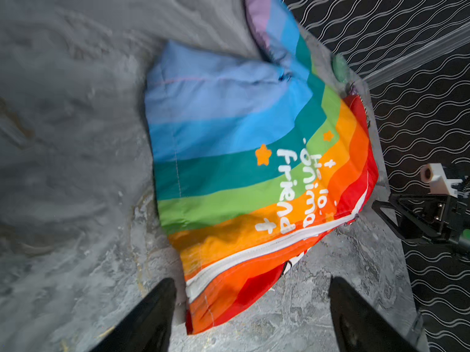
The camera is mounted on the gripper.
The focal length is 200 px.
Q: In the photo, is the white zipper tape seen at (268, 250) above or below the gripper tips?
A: In the photo, the white zipper tape seen at (268, 250) is above the gripper tips.
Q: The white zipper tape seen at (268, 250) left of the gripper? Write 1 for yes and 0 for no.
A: 0
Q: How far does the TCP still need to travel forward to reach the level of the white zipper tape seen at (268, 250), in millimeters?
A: Around 105 millimeters to go.
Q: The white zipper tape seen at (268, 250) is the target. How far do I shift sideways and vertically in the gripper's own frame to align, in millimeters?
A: Move 16 millimeters to the right and 85 millimeters down.
